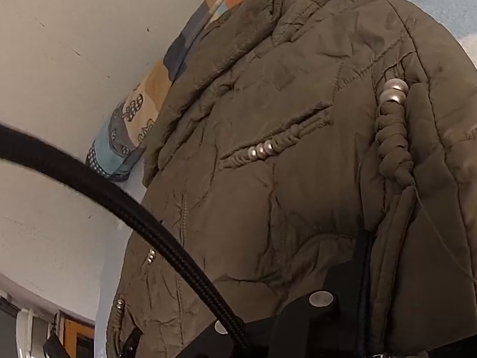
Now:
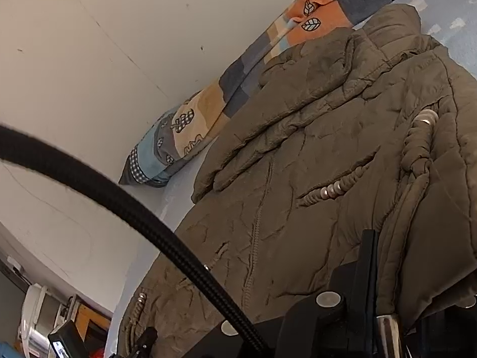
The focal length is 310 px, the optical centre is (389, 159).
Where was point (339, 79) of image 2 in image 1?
[266, 27]
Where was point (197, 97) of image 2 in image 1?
[144, 80]
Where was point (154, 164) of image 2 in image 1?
[112, 158]
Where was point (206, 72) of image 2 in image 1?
[153, 53]
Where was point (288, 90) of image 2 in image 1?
[214, 54]
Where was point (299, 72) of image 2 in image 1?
[226, 33]
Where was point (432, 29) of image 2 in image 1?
out of view
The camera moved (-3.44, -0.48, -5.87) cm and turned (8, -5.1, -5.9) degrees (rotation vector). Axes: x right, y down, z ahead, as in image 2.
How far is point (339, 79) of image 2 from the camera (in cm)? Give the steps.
In image 1: (266, 27)
Lens distortion: too large to triangulate
Depth ≈ 40.9 cm
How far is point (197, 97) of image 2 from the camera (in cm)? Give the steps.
In image 1: (144, 80)
Lens distortion: too large to triangulate
Depth ≈ 90.1 cm
